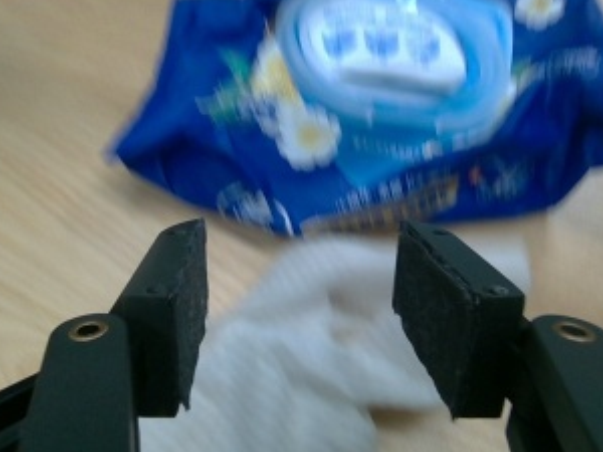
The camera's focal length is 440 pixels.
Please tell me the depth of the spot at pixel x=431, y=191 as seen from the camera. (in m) 0.169 meters
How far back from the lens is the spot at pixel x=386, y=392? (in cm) 13.8 centimeters
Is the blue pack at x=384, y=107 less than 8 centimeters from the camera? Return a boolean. false
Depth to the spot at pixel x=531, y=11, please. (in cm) 21.1 centimeters
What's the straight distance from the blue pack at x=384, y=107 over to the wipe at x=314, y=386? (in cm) 10.8 centimeters
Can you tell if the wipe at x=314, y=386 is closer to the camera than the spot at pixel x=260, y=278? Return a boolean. true
